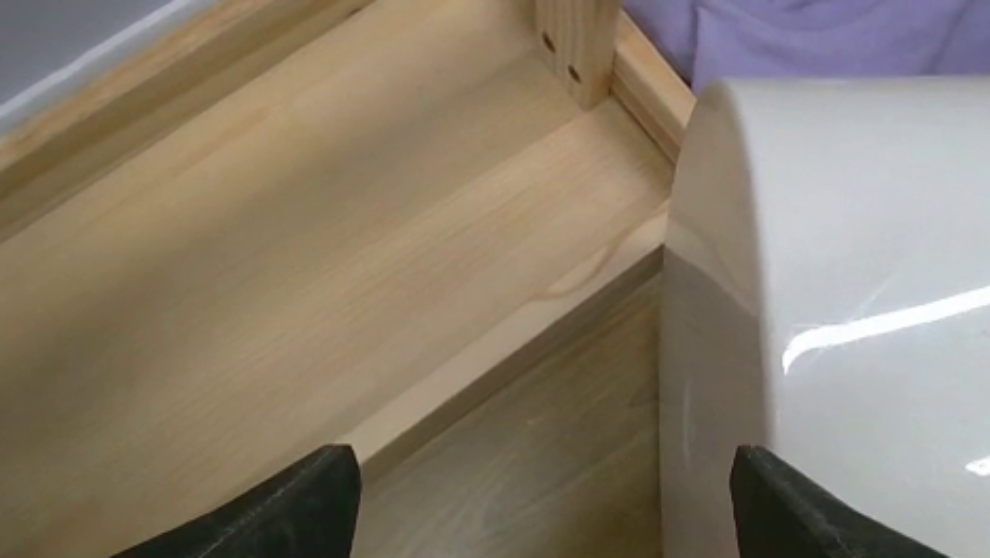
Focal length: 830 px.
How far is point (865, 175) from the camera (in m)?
0.196
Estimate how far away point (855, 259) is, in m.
0.188
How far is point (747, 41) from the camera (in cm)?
43.2
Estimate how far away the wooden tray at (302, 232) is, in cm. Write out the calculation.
Actual span ≈ 23.8 cm
Opposite edges: (146, 54), (398, 452)
Span in pixels = √((398 − 146)² + (452 − 54)²) = 471 px
Depth = focal length × actual span ÷ span in pixels = 830 × 23.8 ÷ 471 = 41.9 cm
